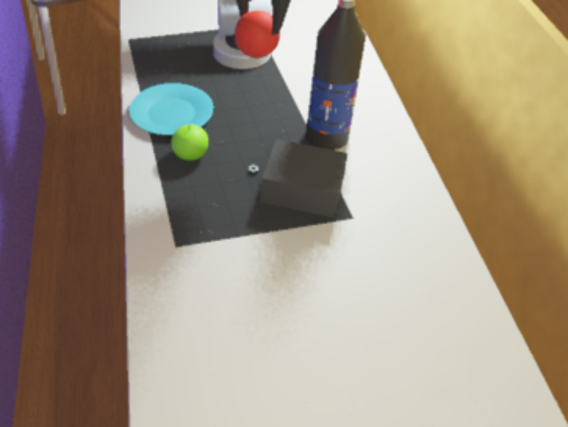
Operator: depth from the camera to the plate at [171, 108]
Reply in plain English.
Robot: The depth is 1.43 meters.
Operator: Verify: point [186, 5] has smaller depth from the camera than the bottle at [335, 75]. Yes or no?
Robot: no
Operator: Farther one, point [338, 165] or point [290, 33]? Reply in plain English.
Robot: Point [290, 33] lies farther out.
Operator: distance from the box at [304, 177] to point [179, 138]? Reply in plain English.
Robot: 0.25 meters or so.
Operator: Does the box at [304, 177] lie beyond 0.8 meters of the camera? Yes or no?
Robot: yes
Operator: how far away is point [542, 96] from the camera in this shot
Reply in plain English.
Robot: 1.18 meters.
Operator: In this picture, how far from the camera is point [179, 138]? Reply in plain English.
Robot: Maybe 1.28 meters.
